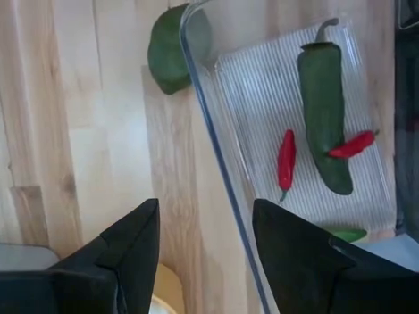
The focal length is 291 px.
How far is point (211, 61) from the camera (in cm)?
28.0
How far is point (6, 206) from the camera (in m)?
0.34
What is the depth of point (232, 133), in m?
0.29
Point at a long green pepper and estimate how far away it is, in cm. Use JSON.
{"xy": [324, 102], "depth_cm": 23.6}
